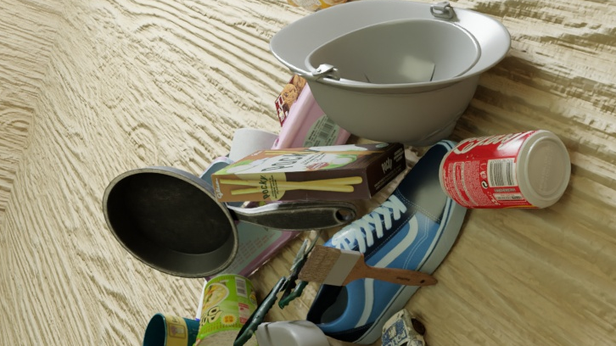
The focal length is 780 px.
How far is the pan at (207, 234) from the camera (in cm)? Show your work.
Edges: (117, 176), (349, 223)
True span ≈ 29.8 cm
Apparent span = √((349 - 117)² + (223 - 176)²) = 237 px
Depth = focal length · true span / apparent span = 780 · 29.8 / 237 = 98.1 cm
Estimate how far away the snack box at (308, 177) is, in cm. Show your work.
Edges: (211, 177), (404, 169)
True span ≈ 21.1 cm
Apparent span = √((404 - 211)² + (177 - 169)²) = 193 px
Depth = focal length · true span / apparent span = 780 · 21.1 / 193 = 85.3 cm
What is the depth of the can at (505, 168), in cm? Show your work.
Edges: (440, 168), (571, 168)
True span ≈ 11.4 cm
Apparent span = 571 - 440 = 131 px
Depth = focal length · true span / apparent span = 780 · 11.4 / 131 = 67.9 cm
